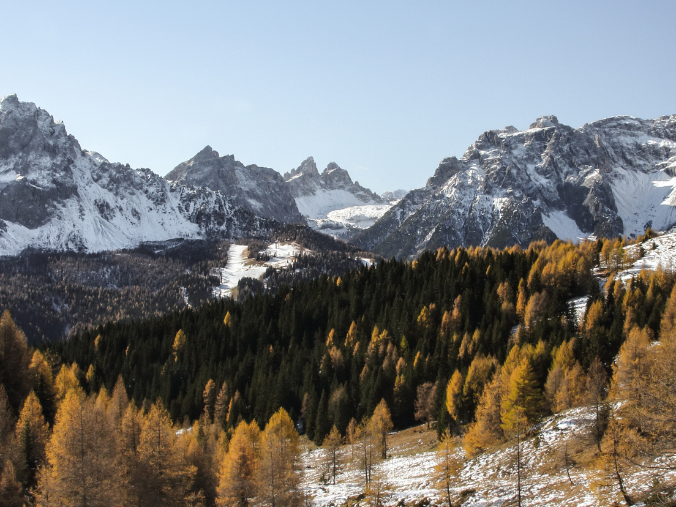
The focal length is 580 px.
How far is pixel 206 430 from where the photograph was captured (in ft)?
244

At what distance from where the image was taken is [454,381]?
69.0 meters

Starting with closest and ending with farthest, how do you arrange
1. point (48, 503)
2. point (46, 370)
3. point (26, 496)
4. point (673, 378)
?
point (673, 378) → point (48, 503) → point (26, 496) → point (46, 370)

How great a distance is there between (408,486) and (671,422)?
32.3 m

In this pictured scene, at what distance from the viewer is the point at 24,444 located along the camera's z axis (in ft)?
151

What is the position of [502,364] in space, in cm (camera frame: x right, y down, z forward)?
(2291, 1547, 7864)

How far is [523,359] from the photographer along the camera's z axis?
5689 centimetres

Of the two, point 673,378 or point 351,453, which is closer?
point 673,378

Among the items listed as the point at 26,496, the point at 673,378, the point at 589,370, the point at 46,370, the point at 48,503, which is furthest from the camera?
the point at 46,370

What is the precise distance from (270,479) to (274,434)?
192 inches

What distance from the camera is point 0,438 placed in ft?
153

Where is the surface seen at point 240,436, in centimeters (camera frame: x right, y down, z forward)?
(-865, 1653, 5105)

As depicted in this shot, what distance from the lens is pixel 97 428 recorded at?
35.6m

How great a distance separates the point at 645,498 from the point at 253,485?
86.2 feet

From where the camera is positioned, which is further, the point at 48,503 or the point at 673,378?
the point at 48,503

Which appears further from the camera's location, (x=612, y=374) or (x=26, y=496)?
(x=612, y=374)

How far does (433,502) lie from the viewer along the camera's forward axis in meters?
43.2

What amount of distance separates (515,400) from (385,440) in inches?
622

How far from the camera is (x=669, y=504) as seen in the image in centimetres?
2542

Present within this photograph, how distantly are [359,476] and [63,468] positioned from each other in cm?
3330

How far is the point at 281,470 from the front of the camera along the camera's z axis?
129 ft

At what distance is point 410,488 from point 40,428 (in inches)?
1299

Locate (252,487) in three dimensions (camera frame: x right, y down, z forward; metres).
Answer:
(-6.32, 17.48, 42.21)
